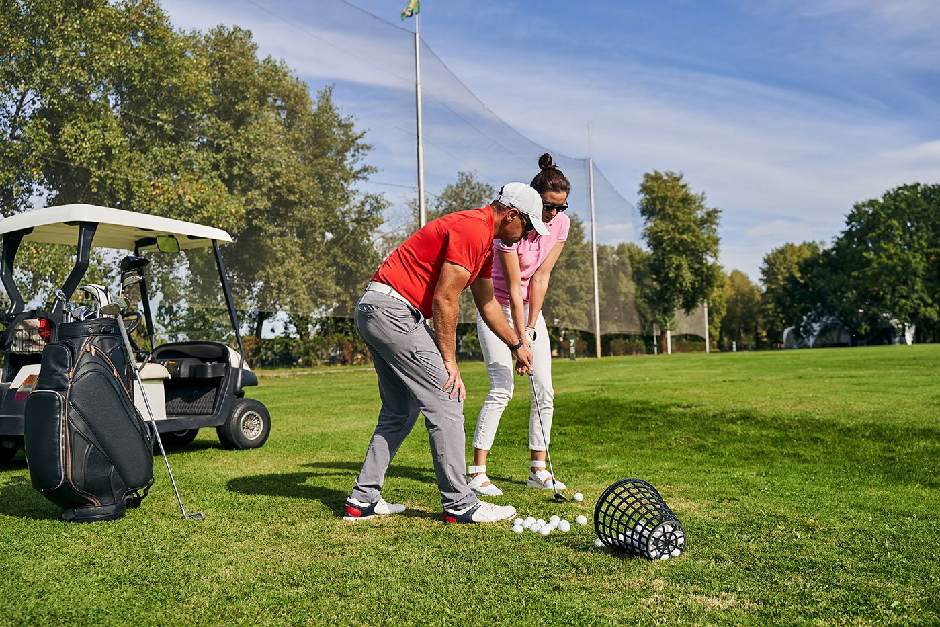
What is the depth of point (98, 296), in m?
4.11
